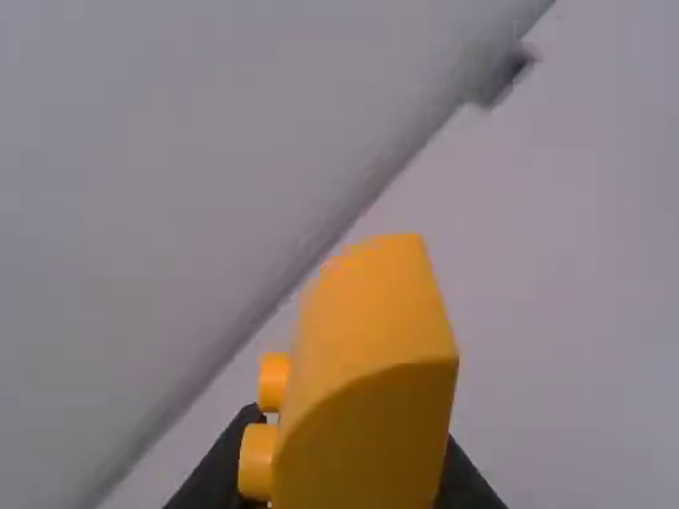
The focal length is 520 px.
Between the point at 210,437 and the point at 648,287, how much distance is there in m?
0.39

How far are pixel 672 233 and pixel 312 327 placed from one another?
1.111 ft

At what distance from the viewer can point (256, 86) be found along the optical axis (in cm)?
39.6

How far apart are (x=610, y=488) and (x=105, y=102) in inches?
15.59

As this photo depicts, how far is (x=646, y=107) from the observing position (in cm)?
37.6

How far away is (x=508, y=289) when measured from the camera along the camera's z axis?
0.38m

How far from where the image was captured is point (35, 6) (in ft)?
0.98

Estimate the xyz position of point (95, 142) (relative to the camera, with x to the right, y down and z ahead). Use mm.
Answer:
(-171, -78, 360)

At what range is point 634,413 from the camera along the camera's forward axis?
12.20 inches

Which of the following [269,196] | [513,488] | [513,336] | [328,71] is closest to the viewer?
[513,488]

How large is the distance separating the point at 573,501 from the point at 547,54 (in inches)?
13.68

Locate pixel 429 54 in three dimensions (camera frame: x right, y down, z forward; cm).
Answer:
(7.9, -17.7, 45.8)

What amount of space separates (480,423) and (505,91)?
0.917ft

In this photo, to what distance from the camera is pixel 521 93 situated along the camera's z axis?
0.45 metres

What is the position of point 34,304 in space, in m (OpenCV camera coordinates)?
(-0.241, 0.040, 0.407)

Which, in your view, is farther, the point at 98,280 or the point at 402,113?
the point at 402,113

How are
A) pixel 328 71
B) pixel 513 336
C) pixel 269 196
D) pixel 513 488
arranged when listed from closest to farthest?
pixel 513 488 → pixel 513 336 → pixel 328 71 → pixel 269 196

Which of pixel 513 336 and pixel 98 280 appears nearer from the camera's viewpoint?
pixel 513 336

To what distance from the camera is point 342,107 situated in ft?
1.46

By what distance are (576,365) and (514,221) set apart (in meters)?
0.12

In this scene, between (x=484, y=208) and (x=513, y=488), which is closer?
(x=513, y=488)

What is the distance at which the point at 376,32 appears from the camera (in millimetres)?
421

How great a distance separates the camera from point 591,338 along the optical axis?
33.9 cm
